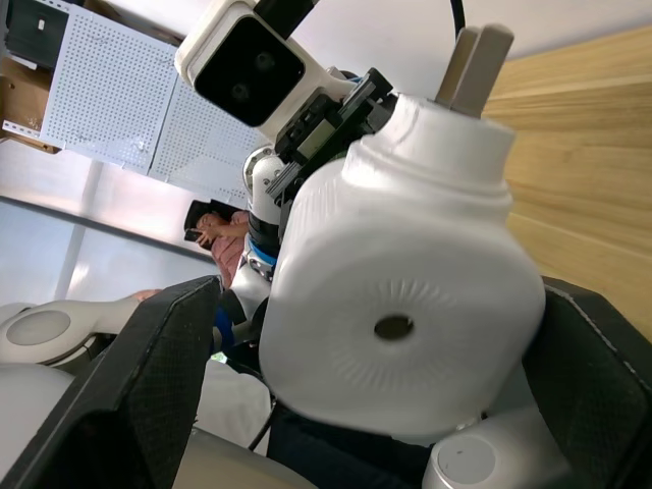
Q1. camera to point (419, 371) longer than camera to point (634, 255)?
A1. no

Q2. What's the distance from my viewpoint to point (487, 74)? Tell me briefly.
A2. 0.076 m or so.

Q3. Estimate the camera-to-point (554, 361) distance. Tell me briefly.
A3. That's 0.077 m.

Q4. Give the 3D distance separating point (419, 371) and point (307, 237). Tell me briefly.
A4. I get 0.042 m.

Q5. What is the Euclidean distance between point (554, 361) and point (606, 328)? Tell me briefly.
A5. I'd say 0.014 m.

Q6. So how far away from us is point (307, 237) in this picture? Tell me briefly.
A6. Approximately 0.077 m.

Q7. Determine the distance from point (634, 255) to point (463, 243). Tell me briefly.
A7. About 0.309 m apart.

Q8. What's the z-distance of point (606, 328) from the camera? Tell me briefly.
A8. I'd say 0.066 m.

